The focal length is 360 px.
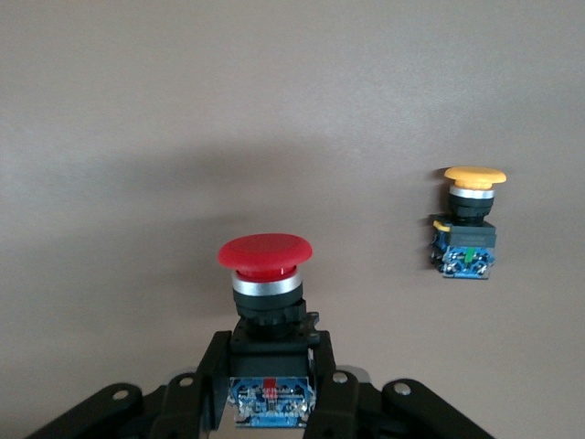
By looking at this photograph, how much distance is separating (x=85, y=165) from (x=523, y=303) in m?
0.365

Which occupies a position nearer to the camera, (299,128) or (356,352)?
(299,128)

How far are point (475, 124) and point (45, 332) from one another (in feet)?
1.275

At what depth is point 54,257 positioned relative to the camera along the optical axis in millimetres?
288

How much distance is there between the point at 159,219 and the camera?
0.278m

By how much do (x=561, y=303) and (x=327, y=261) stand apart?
195 millimetres

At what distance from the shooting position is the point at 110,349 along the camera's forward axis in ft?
1.004

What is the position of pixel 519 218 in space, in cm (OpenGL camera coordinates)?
(17.3, 0.2, -27.0)

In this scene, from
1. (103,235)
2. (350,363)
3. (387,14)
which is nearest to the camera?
(387,14)

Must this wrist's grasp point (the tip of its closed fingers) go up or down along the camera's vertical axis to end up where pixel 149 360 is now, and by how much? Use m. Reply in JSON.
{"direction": "down", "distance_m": 0.063}

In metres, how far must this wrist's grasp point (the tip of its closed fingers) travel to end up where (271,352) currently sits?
0.023

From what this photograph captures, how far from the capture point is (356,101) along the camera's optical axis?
0.253 m

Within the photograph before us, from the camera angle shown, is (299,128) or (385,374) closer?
(299,128)

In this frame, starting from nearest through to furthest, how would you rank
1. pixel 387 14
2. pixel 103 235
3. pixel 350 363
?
pixel 387 14, pixel 103 235, pixel 350 363

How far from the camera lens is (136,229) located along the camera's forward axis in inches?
11.03

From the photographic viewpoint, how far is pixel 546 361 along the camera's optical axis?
0.977 ft

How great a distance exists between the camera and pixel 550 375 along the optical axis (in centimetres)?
30.1

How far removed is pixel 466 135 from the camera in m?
0.257

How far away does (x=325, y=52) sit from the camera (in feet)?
0.808

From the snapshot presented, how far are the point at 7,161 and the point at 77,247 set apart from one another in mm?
82

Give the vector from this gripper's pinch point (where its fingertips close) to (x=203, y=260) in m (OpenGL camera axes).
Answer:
(-0.063, 0.028, -0.121)

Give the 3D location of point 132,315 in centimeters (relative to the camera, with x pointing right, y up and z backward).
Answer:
(-13.8, -8.0, -29.8)

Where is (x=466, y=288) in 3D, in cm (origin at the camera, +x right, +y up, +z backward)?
(13.9, -5.5, -28.5)

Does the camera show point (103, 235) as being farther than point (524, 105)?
Yes

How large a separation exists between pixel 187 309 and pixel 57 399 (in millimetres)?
156

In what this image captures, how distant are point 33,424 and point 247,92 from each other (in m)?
0.357

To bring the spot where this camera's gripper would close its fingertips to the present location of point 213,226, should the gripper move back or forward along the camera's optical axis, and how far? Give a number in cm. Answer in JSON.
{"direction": "forward", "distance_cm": 11.4}
